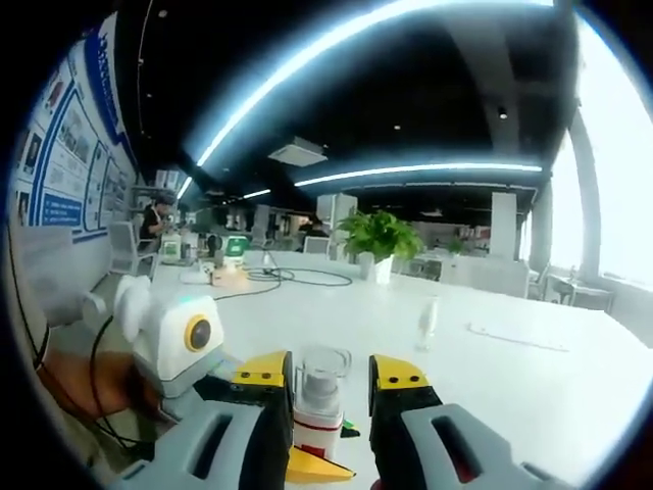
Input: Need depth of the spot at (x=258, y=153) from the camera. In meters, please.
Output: 3.96 meters
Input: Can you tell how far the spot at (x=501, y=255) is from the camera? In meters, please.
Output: 3.70 meters
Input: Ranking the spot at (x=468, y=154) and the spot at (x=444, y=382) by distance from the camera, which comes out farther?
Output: the spot at (x=468, y=154)
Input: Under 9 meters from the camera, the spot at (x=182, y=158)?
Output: yes
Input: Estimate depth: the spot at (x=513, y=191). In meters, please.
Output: 3.50 meters
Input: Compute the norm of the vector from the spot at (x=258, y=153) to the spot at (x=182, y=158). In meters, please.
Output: 1.97 meters
